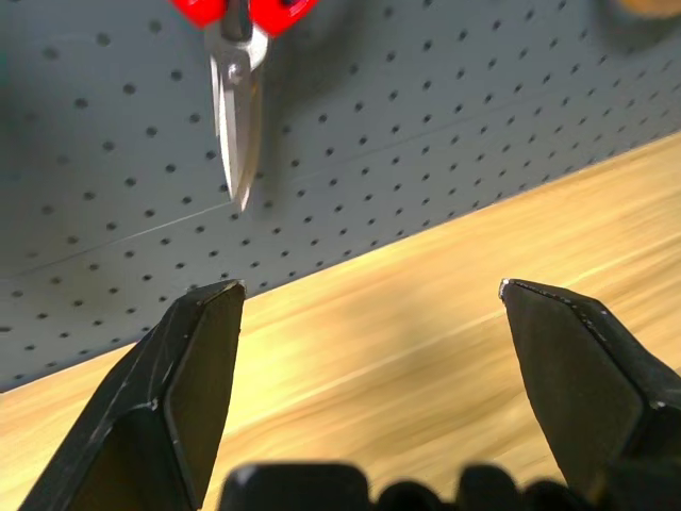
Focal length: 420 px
Which is farther away in this picture, the point at (596,322) or the point at (391,320)?
The farther one is the point at (391,320).

which of the point at (648,315) and the point at (549,405) does the camera see from farther away
The point at (648,315) is further.

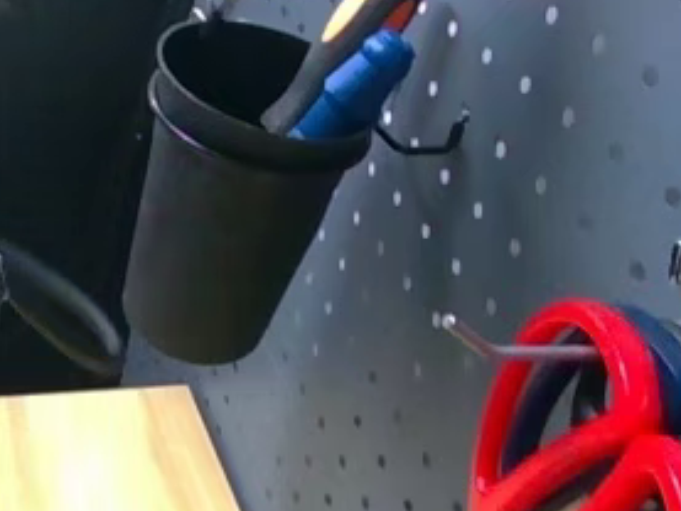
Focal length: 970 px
Which is farther away in this picture, the point at (507,386) or the point at (192,269)?
The farther one is the point at (192,269).

which of the point at (286,440) and the point at (303,234) does the camera see from farther away
The point at (286,440) is further.

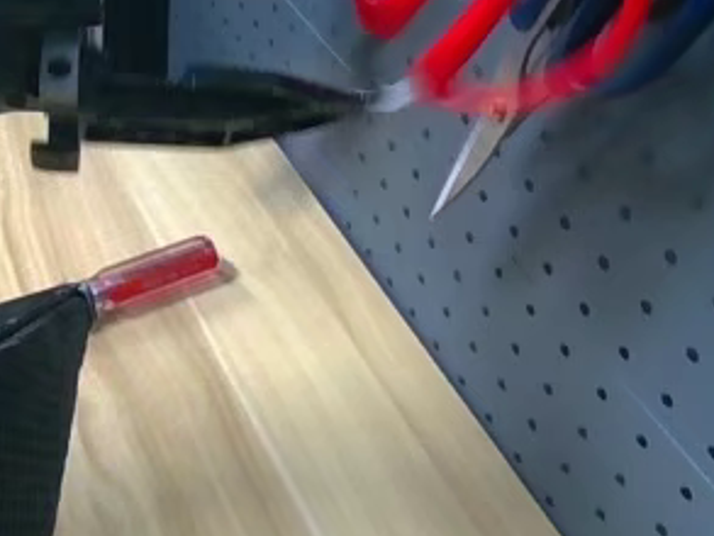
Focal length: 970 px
Which is farther away in this picture, the point at (210,264) or the point at (522,490)?
The farther one is the point at (210,264).

which of the point at (203,120) and the point at (710,376) does the camera see from farther away
The point at (710,376) is further.

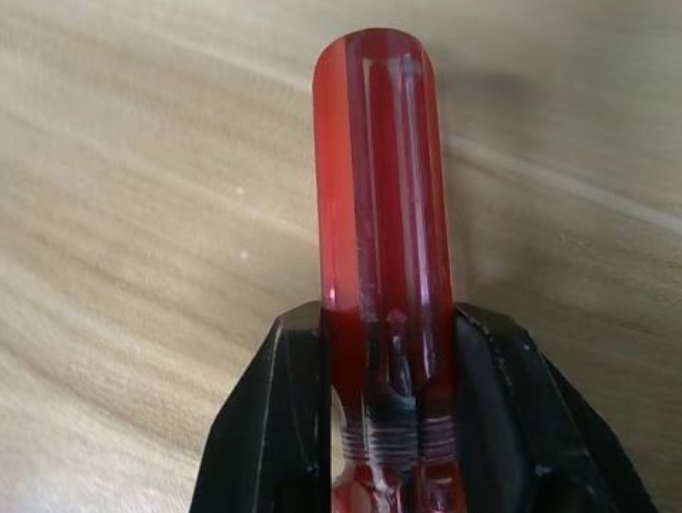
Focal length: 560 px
Which is farther away in this picture, the point at (160,483) or the point at (518,391)?
The farther one is the point at (160,483).

